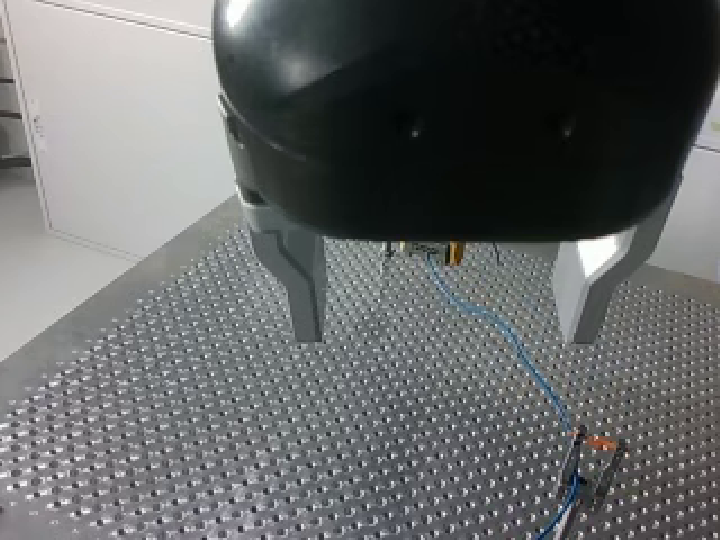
the spot at pixel (32, 313) distance from viewpoint: 1.85 meters.
the spot at pixel (124, 250) distance from the spot at pixel (113, 275): 0.08 meters.
the spot at pixel (113, 275)/the spot at pixel (84, 370) closer to camera: The spot at pixel (84, 370).
line length the spot at pixel (41, 210) to the spot at pixel (590, 347): 2.02 meters.
measured distance the spot at pixel (300, 442) to the spot at pixel (84, 370): 0.23 meters.
